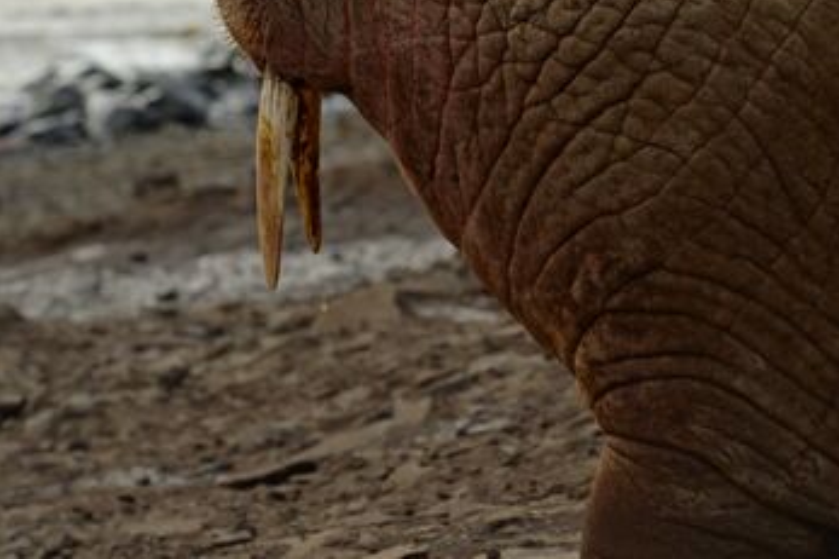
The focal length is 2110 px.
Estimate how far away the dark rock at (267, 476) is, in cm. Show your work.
Edges: (219, 487), (319, 462)
True span ≈ 37.8 cm
Span in pixels = √((319 - 219)² + (487 - 462)²) = 103 px
Depth = focal length · true span / span in pixels = 2110 · 37.8 / 103 = 774.3 cm
